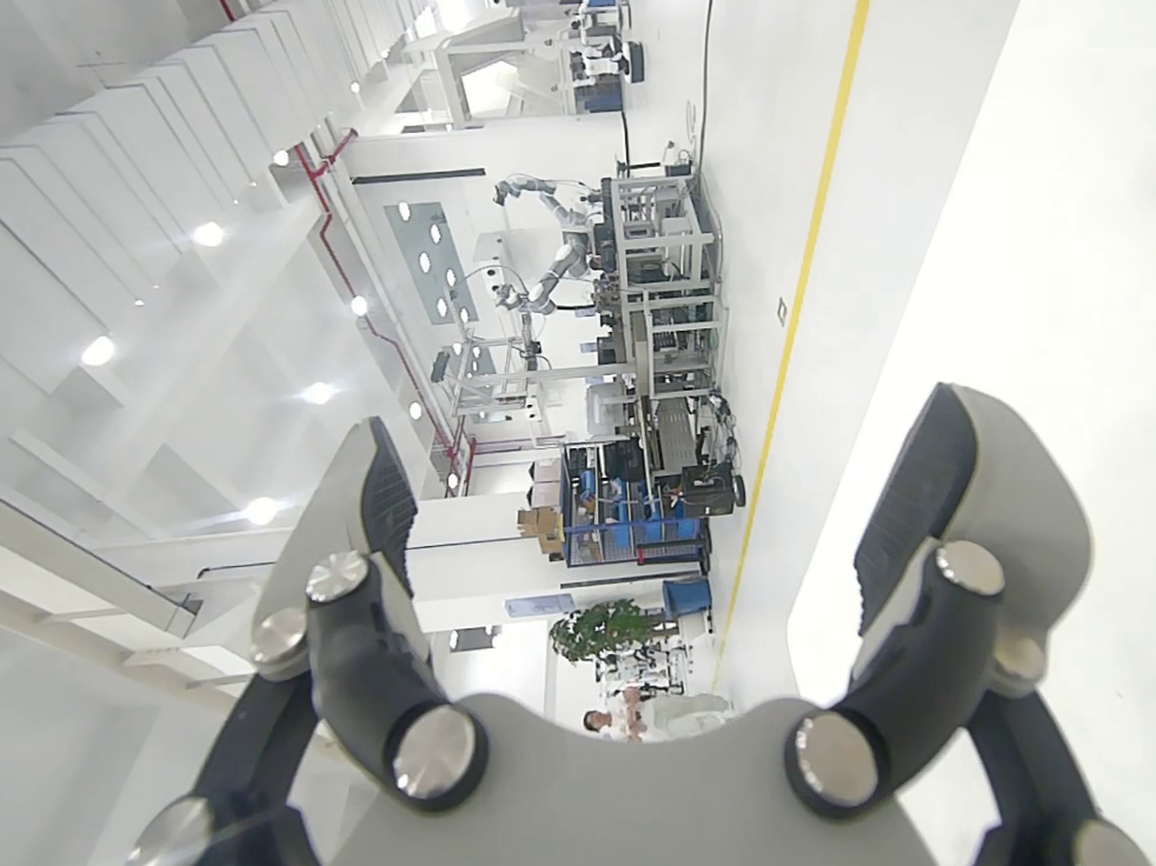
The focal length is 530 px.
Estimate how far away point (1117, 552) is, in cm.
24.9
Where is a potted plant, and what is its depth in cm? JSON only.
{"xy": [603, 628], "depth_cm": 584.2}
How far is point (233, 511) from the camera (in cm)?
491.3
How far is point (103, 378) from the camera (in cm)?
359.4
